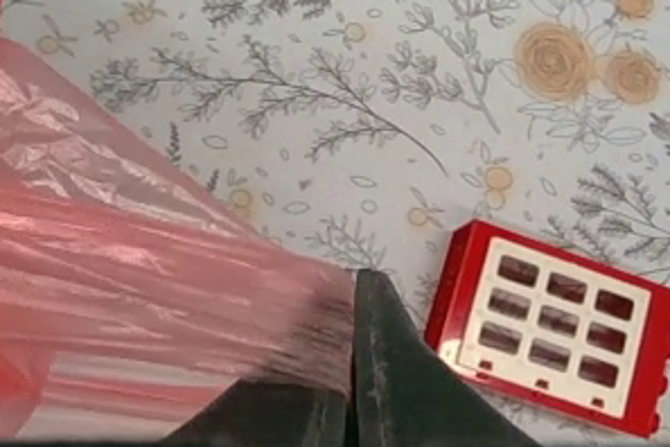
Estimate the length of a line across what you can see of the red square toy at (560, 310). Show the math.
True size ≈ 6.1 cm
Edge pixels: (530, 399), (579, 258)
Apparent size = √((579 − 530)² + (399 − 258)²) = 149 px
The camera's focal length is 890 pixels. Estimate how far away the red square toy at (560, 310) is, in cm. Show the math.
Depth = focal length × true size ÷ apparent size = 890 × 6.1 ÷ 149 = 36.4 cm
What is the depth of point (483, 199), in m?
0.40
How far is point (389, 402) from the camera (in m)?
0.09
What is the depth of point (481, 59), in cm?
41.7
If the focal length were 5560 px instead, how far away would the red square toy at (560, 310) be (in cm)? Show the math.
Depth = focal length × true size ÷ apparent size = 5560 × 6.1 ÷ 149 = 227.6 cm
